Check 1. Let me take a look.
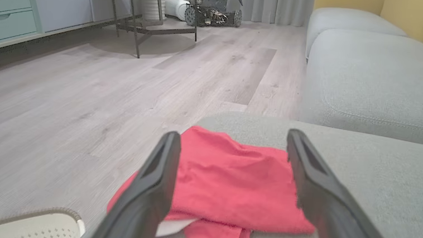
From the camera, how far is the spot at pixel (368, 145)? 17 inches, roughly.
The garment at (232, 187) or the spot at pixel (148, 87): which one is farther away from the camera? The spot at pixel (148, 87) is deeper.
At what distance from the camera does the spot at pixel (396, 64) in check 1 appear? 33 inches or so.
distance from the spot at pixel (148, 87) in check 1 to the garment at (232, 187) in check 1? Around 53 inches.
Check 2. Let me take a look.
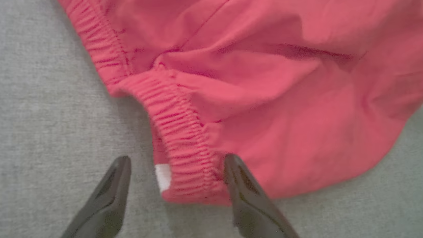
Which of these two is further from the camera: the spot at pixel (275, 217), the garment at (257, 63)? I'd go with the garment at (257, 63).
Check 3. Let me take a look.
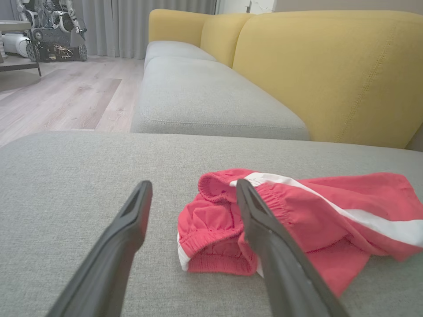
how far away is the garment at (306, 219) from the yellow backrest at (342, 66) Looks like 26 inches.
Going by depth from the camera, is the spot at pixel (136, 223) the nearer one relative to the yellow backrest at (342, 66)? yep
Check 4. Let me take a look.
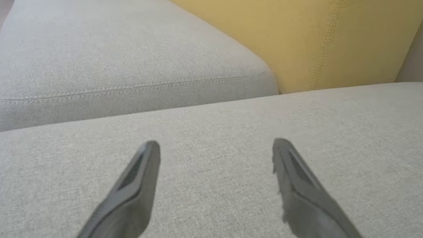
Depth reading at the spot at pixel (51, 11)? 29 inches or so.
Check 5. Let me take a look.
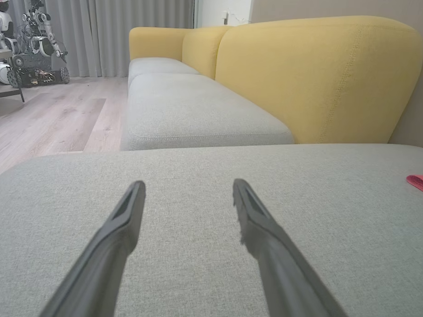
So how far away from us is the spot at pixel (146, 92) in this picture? Looks like 39 inches.
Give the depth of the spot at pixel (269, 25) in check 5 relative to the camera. Its depth is about 42 inches.
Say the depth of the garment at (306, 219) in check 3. It's about 7 inches away.
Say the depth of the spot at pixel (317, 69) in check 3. The depth is 30 inches.
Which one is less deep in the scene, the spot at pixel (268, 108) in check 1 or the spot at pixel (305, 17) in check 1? The spot at pixel (268, 108) in check 1 sits closer.
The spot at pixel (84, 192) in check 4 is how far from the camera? Looks like 8 inches.
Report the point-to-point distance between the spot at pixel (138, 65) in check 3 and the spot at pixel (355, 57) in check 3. Close to 114 inches.
